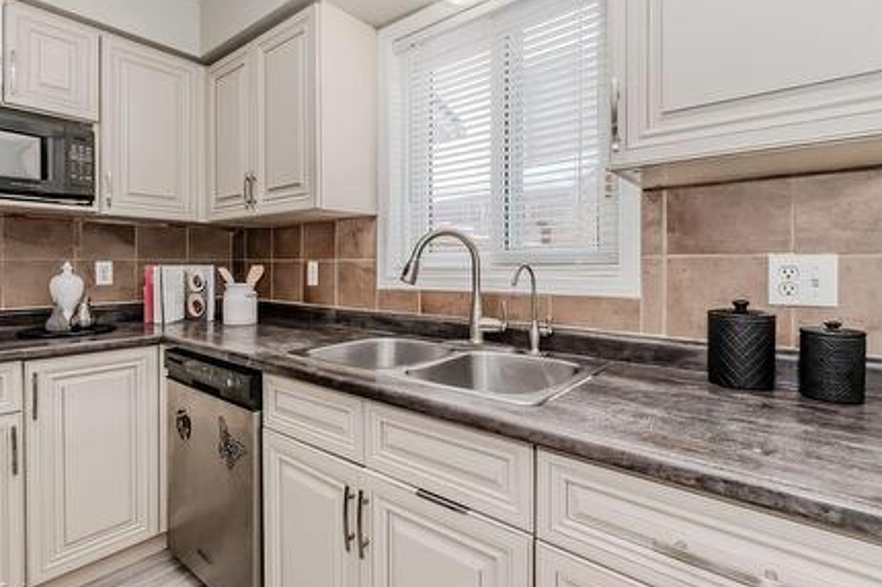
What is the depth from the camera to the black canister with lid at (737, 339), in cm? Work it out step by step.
Opposite edges: (741, 299), (741, 389)
Physical size parallel to the image plane: about 19.5 cm
Size in pixels = 389 - 299 = 90 px
Focal length: about 490 px
Depth = focal length * physical size / size in pixels = 490 * 19.5 / 90 = 106.2 cm
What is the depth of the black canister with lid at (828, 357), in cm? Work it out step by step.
Opposite edges: (833, 320), (833, 404)
Physical size parallel to the image plane: about 16.1 cm
Size in pixels = 404 - 320 = 84 px
Depth = focal length * physical size / size in pixels = 490 * 16.1 / 84 = 93.9 cm
